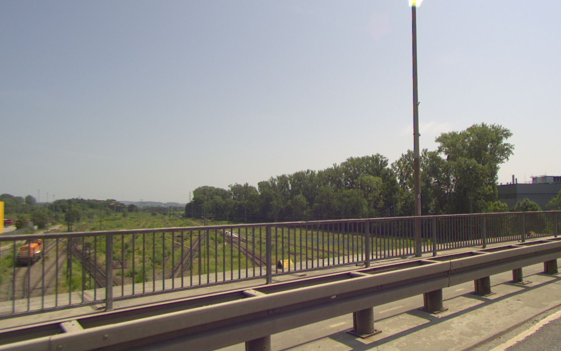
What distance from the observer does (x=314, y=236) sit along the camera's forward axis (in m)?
7.15

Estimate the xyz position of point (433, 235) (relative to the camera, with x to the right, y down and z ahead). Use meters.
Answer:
(3.79, 1.43, 9.38)

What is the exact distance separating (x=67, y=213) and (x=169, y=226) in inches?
2233

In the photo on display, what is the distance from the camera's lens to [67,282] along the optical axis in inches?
2072

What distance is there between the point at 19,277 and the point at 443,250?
69.3m

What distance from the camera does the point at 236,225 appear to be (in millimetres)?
6150

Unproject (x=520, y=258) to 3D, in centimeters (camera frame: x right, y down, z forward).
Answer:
(361, 119, 559)

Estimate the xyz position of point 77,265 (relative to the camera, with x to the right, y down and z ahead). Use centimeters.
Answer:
(-3589, 1545, 7111)

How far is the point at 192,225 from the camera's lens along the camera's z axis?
226 inches

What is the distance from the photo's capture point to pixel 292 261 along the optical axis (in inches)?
2678

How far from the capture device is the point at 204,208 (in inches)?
2003

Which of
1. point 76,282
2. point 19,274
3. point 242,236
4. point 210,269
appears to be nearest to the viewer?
point 242,236

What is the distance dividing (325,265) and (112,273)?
114 feet

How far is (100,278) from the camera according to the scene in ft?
194

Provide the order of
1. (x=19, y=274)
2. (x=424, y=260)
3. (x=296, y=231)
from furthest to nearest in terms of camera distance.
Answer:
(x=19, y=274)
(x=424, y=260)
(x=296, y=231)

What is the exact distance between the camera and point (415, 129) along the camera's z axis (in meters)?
9.64

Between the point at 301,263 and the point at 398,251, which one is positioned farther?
the point at 301,263

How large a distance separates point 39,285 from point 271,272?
32002 mm

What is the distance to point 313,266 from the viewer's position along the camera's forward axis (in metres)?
65.2

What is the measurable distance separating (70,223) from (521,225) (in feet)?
186

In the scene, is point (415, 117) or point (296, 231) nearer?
point (296, 231)

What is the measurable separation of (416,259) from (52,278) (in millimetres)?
64072
